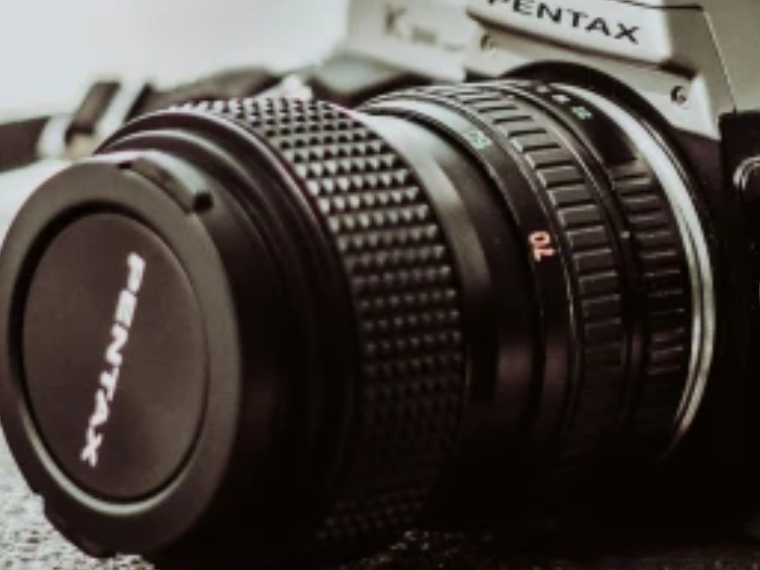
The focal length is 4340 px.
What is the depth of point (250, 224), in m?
0.589
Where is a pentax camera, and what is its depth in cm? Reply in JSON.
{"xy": [577, 262], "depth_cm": 61.9}
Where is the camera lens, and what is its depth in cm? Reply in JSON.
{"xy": [351, 319], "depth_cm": 58.9}
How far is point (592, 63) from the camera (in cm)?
65.4
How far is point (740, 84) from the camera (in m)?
0.640
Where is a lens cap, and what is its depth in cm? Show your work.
Location: (141, 354)
Opposite edges: (120, 155), (158, 553)
Size in pixels = √((158 − 120)² + (553 − 155)²) = 400 px
Real size ≈ 5.5 cm
Depth = focal length × real size / size in pixels = 4340 × 5.5 / 400 = 59.7 cm
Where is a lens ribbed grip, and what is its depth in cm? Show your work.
Location: (384, 310)
Opposite edges: (336, 108), (414, 518)
Size in pixels = √((414 − 336)² + (518 − 108)²) = 417 px
Real size ≈ 5.7 cm
Depth = focal length × real size / size in pixels = 4340 × 5.7 / 417 = 59.3 cm
